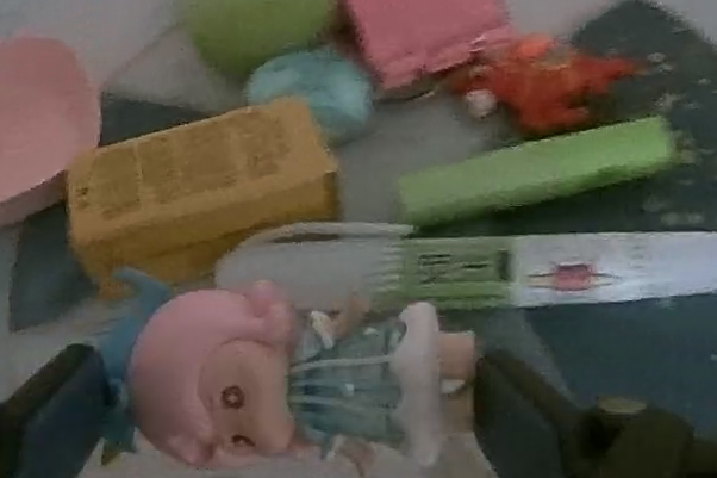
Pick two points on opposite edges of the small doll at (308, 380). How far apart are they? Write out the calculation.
Real size ≈ 5.2 cm
Opposite edges: (107, 365), (457, 392)
Size in the image = sqrt((457 - 107)^2 + (392 - 365)^2) = 351 px
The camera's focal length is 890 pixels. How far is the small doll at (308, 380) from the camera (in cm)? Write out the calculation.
Depth = focal length * real size / size in the image = 890 * 5.2 / 351 = 13.2 cm
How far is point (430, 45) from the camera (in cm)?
25.8
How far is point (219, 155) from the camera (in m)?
0.233
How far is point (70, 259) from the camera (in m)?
0.256
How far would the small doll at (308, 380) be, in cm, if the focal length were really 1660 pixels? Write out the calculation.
Depth = focal length * real size / size in the image = 1660 * 5.2 / 351 = 24.6 cm
